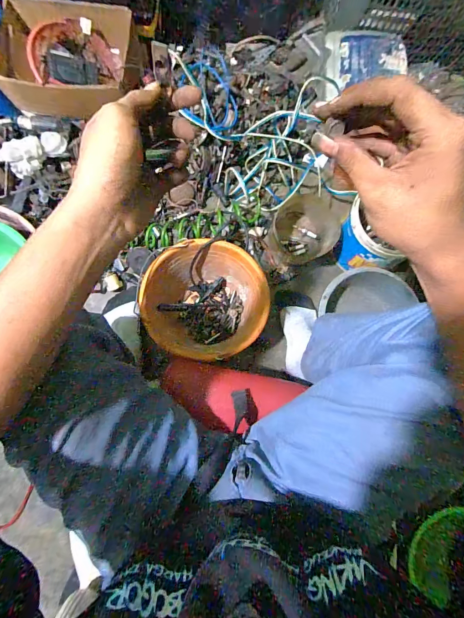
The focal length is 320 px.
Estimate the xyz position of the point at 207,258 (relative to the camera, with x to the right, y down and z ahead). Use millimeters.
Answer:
(-55, -114, 735)

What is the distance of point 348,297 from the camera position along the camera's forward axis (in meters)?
0.83

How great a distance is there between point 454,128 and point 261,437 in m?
0.45

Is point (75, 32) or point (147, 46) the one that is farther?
point (147, 46)

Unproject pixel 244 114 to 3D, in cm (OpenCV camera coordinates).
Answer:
(3.1, -46.8, 77.9)

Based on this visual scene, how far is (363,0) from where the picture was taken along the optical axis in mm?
755

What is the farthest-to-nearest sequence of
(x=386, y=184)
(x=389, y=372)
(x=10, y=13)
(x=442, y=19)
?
(x=442, y=19), (x=10, y=13), (x=389, y=372), (x=386, y=184)

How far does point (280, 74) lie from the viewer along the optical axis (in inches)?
34.55

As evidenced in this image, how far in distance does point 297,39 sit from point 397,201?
3.216ft

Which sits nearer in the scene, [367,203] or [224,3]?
[367,203]

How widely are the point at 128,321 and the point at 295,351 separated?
39.5 cm

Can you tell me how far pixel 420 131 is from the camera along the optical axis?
0.21m

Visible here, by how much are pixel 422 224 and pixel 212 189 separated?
2.200 feet

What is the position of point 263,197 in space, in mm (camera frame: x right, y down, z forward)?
(83, -294, 853)

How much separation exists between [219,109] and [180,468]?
76.3cm

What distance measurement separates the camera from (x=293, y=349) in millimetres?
739

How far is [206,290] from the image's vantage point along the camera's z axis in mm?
802

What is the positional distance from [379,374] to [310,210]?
53.0 centimetres

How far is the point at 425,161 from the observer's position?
0.22 m

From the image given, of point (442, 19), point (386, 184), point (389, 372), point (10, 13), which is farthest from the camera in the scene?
point (442, 19)

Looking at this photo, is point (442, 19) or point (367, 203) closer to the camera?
point (367, 203)

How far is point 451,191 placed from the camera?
221 millimetres

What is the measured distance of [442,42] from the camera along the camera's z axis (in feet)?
2.77
